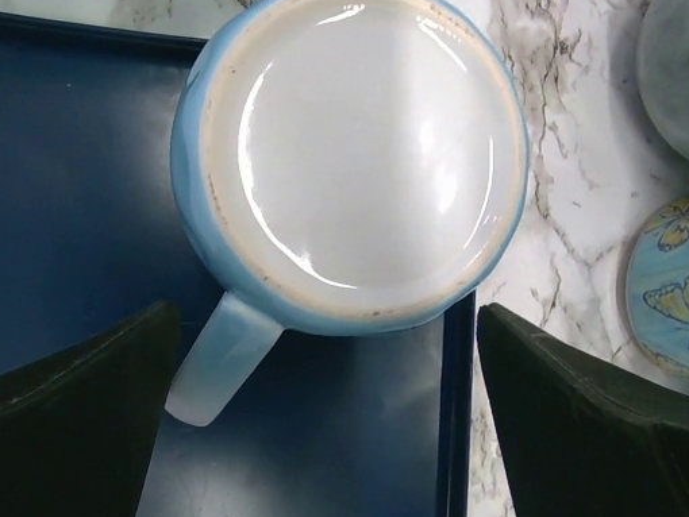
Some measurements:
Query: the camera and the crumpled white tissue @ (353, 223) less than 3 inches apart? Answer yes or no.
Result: I don't see any crumpled white tissue in this image.
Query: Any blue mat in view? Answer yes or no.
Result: yes
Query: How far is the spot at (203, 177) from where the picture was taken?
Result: around 4.1 inches
